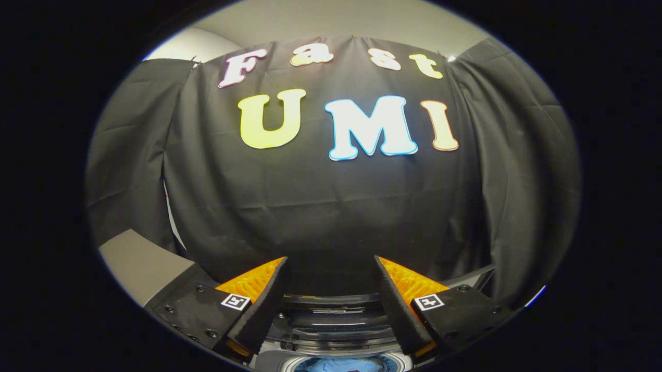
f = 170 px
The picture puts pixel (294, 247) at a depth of 69.0 centimetres.
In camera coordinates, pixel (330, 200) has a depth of 67.2 centimetres.
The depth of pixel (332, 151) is 66.6 centimetres.
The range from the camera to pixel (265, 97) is 67.1 centimetres.
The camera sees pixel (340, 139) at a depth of 65.7 centimetres.
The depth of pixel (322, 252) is 68.5 centimetres.
